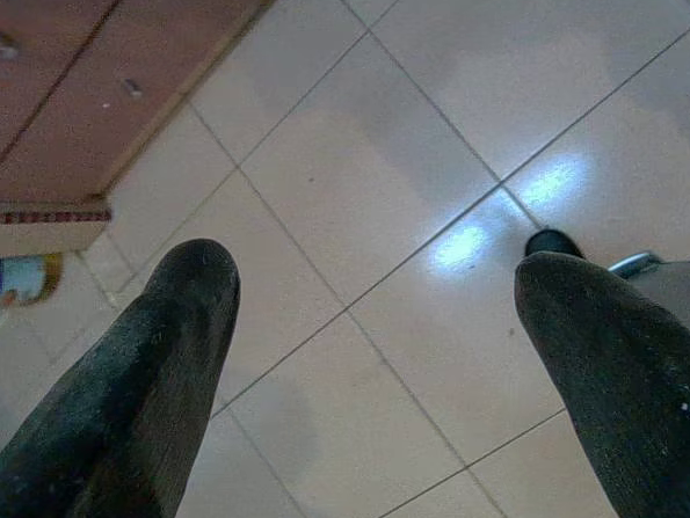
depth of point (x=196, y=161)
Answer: 79.3 centimeters from the camera.
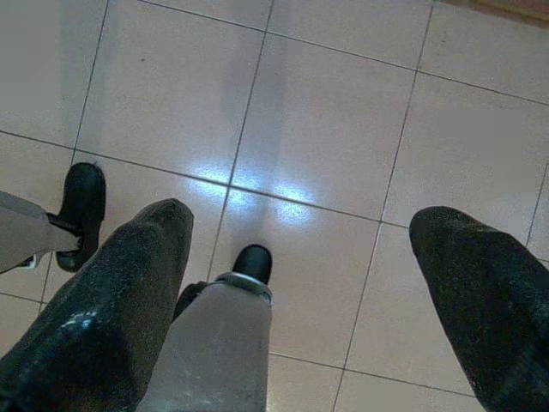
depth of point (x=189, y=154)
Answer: 63.4 centimeters from the camera.
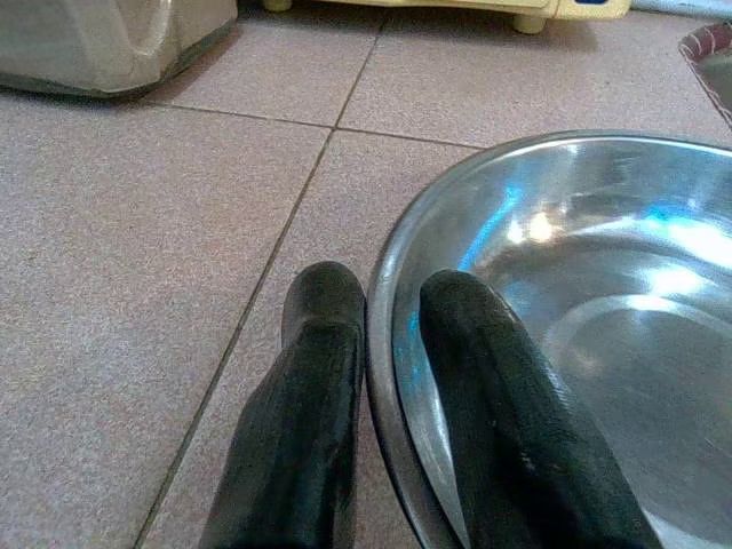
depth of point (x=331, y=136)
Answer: 20.4 centimeters from the camera.
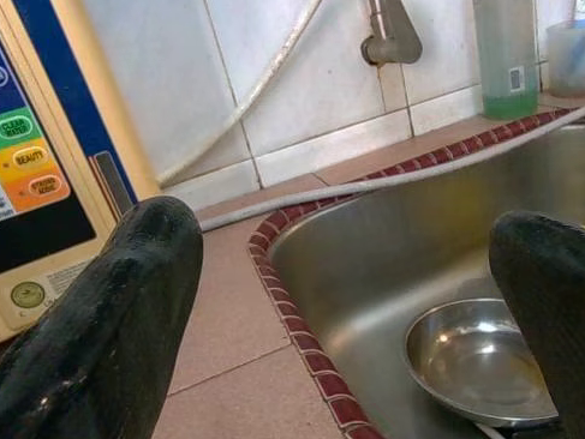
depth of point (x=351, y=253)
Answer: 47.2 centimeters from the camera.
